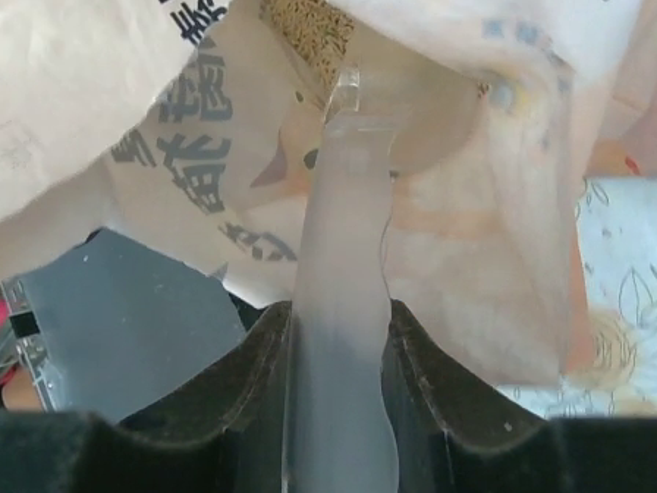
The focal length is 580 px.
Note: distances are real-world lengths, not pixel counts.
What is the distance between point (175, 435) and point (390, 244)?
0.285 ft

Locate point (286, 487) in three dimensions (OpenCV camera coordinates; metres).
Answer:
(-0.008, 0.045, 0.108)

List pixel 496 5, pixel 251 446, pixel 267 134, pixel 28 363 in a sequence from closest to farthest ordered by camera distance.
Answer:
pixel 251 446
pixel 496 5
pixel 267 134
pixel 28 363

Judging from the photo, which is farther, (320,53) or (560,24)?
(320,53)

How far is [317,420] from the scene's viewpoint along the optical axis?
0.114m

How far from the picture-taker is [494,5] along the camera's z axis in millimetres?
106

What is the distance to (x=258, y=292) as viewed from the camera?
0.145m

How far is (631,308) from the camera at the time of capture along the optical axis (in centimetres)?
25.2

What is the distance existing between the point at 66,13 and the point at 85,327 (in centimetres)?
57.3

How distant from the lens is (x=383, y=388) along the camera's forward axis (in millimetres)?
118

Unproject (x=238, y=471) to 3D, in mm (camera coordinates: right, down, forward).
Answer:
(-10, 25, 65)

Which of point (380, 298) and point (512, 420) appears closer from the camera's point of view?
point (512, 420)

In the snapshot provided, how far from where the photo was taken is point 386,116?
0.157 m

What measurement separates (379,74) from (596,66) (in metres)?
0.061

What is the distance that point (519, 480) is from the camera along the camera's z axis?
0.135 feet

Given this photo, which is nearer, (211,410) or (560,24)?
(211,410)

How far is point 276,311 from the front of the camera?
0.129 metres

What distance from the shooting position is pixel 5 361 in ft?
2.549

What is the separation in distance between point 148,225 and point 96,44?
4.1 cm

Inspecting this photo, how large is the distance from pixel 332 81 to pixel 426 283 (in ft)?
0.211

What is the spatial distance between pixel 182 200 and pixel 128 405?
0.517 meters

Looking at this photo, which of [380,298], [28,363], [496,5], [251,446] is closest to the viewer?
[251,446]

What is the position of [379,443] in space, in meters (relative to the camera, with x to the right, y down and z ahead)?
(0.010, 0.038, 0.111)
